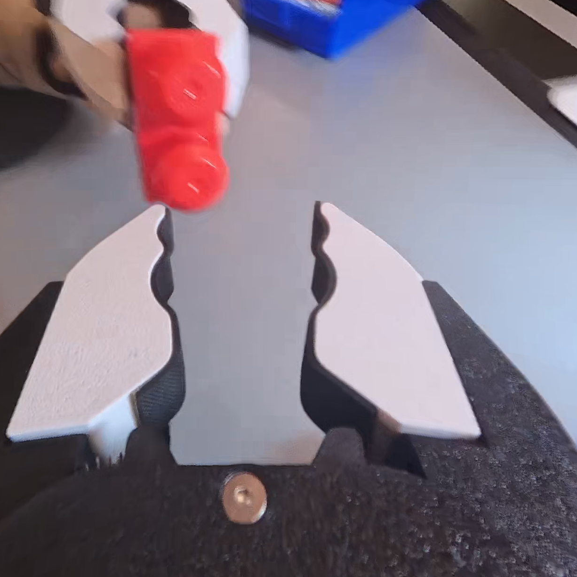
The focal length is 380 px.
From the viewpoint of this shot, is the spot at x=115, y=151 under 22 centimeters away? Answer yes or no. No.
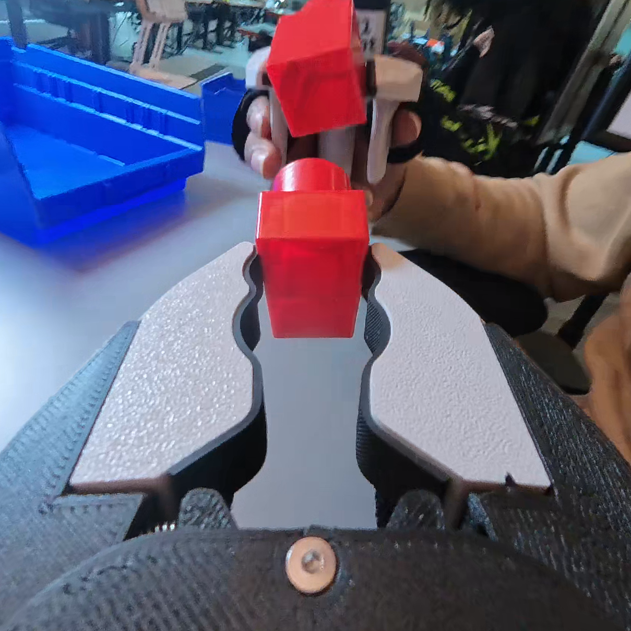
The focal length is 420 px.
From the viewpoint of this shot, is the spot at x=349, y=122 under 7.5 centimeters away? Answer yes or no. No.
